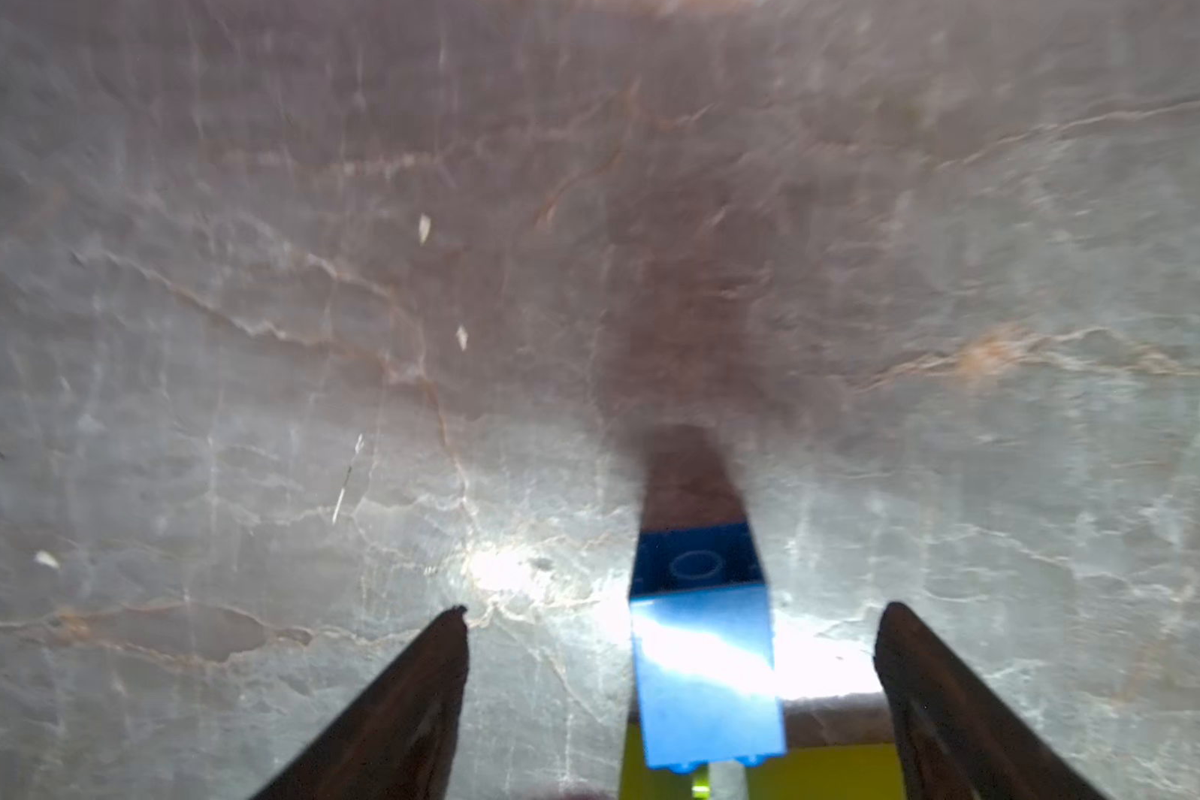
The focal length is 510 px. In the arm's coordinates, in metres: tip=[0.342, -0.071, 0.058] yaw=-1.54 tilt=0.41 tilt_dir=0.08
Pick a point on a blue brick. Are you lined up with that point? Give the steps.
Blue brick: pixel (703, 648)
Going straight down, the gripper lands at: (670, 585)
Offset right in the image ≈ 0.007 m
Offset up in the image ≈ -0.013 m
Image right, in the arm's axes = (cos(yaw), sin(yaw)) = (cos(-1.54), sin(-1.54)) = (0.031, -1.000)
Image up, in the arm's axes = (-sin(yaw), cos(yaw)) = (1.000, 0.031)
Move = offset right · image right + offset up · image up = 0.007 · (0.031, -1.000) + (-0.013) · (1.000, 0.031) = (-0.013, -0.007) m
Target = tip + move = (0.342, -0.071) + (-0.013, -0.007) = (0.329, -0.078) m
Length of the move = √((-0.013)² + (-0.007)²) = 0.015 m
Lined up (within 0.02 m)? 0.015 < 0.02, so yes
